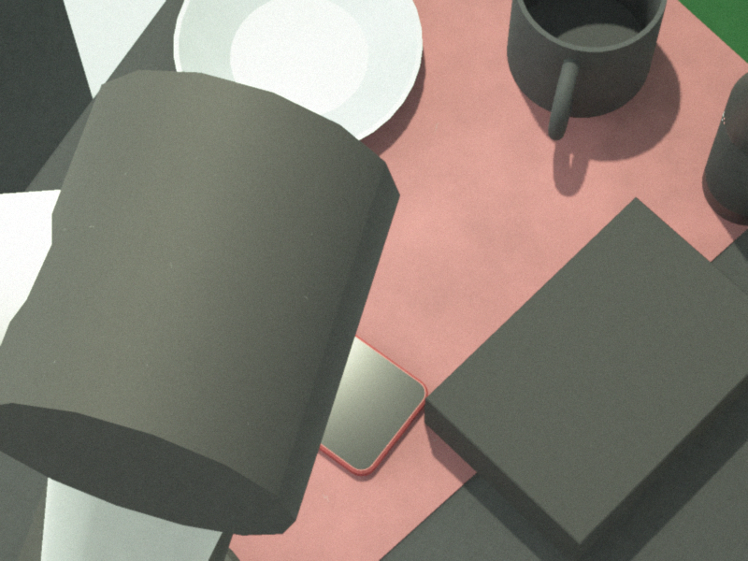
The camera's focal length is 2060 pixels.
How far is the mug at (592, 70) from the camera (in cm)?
127.5
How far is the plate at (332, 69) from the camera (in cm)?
126.5
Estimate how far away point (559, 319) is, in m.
1.18
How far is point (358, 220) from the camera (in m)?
0.59
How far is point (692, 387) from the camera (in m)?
1.17
